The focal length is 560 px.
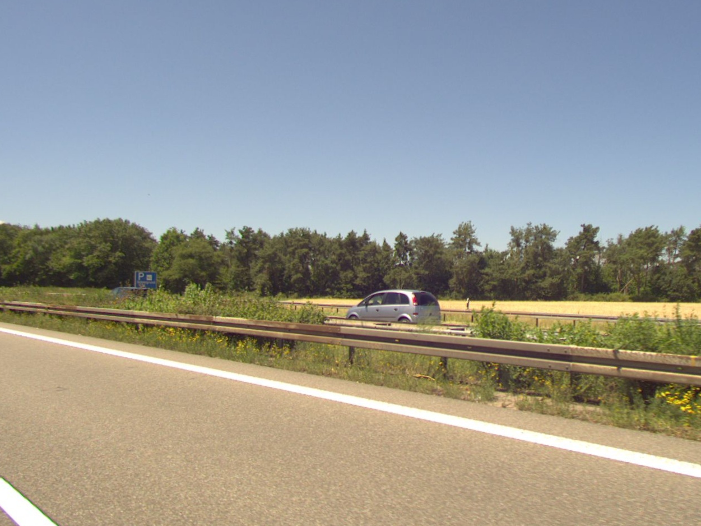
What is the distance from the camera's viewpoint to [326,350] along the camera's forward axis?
435 inches

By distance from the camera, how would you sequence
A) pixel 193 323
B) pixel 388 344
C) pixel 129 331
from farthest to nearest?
pixel 129 331 > pixel 193 323 > pixel 388 344

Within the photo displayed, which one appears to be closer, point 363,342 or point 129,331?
point 363,342

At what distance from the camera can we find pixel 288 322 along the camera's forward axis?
401 inches

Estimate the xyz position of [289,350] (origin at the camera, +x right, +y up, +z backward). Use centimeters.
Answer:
(-133, -188, -1259)

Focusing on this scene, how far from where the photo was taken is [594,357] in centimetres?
613

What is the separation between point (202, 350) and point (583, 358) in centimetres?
789

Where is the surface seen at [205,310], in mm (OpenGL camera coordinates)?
(-3210, -1049, -12922)

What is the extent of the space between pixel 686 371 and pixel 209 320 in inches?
363

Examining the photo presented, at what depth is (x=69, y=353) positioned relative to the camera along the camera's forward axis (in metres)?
12.2

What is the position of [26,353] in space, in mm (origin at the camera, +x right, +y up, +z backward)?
(-6614, -1813, -12139)

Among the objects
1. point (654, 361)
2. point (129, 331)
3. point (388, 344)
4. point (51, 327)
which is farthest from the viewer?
point (51, 327)

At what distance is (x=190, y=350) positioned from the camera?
1164cm

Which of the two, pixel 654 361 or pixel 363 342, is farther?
pixel 363 342

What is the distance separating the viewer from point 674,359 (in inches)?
215

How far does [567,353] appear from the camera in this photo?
6.30 m

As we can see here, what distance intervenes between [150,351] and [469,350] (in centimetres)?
775

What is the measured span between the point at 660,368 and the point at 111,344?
12279mm

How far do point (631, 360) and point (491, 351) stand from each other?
1.80 meters

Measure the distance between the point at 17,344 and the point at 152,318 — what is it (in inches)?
119

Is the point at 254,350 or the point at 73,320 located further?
the point at 73,320

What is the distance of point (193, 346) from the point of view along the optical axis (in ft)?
38.3

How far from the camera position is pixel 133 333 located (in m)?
14.9
